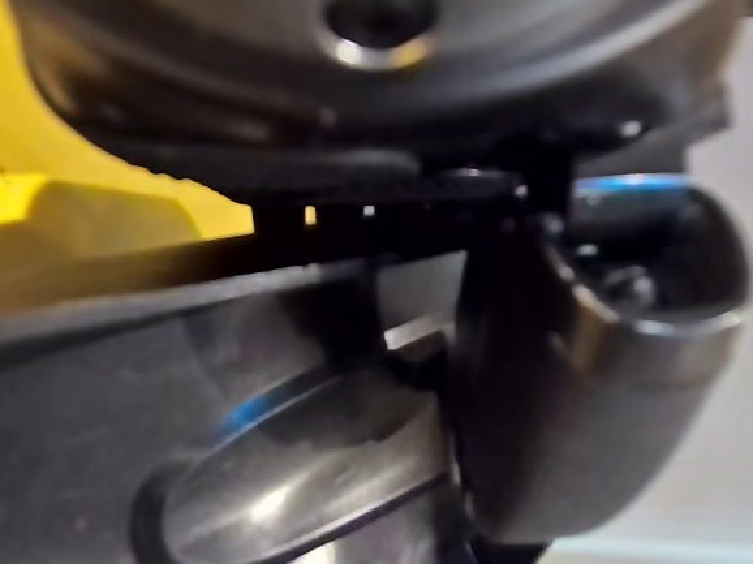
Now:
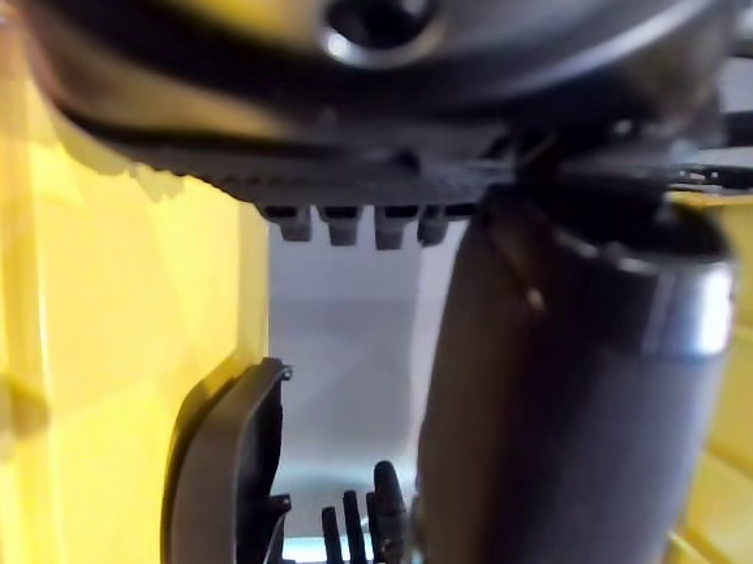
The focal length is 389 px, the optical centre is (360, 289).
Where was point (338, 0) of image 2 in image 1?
on the gripper
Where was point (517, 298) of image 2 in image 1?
on the gripper
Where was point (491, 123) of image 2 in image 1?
on the gripper
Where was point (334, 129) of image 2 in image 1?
on the gripper
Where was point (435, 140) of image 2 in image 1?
on the gripper
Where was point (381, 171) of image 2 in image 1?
on the gripper
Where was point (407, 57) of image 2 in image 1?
moved
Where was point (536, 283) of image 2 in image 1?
on the gripper
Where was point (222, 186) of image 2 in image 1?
on the gripper
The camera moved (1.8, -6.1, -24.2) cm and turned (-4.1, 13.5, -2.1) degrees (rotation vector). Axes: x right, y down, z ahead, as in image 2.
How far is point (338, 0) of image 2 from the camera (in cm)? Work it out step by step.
In image 1: it moves with the camera, so can't triangulate
Estimated depth ≈ 3.9 cm
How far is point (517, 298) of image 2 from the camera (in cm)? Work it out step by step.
In image 1: it moves with the camera, so can't triangulate
Estimated depth ≈ 5.0 cm
